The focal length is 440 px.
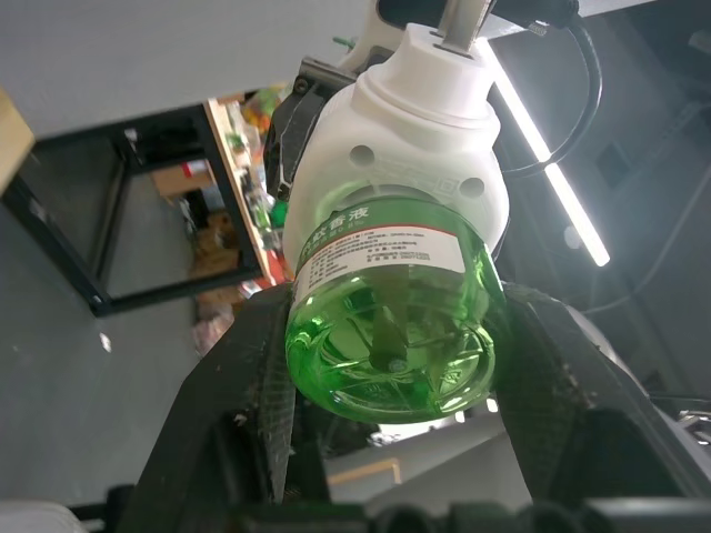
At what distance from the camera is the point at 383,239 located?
7.3 cm

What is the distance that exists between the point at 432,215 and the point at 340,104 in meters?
0.040

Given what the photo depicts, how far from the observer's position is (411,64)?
0.090 m

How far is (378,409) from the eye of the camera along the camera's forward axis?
8.5 centimetres

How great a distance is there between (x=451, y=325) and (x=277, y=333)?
29 mm

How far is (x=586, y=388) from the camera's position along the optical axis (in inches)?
2.38

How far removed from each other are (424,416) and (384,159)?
54 millimetres

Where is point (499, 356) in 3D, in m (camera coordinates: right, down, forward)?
(0.025, 0.016, 0.077)

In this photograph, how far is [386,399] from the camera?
0.084 metres

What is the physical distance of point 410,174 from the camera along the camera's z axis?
0.095 meters

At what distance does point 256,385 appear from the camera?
0.062 metres

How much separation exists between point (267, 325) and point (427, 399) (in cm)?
3.4

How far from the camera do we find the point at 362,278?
0.069m

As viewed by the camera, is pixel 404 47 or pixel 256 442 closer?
pixel 256 442

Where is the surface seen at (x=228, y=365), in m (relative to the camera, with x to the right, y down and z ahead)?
(-0.019, 0.015, 0.066)

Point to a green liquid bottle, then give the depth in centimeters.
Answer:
(389, 322), 7.2 centimeters

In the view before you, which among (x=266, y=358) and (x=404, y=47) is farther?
(x=404, y=47)
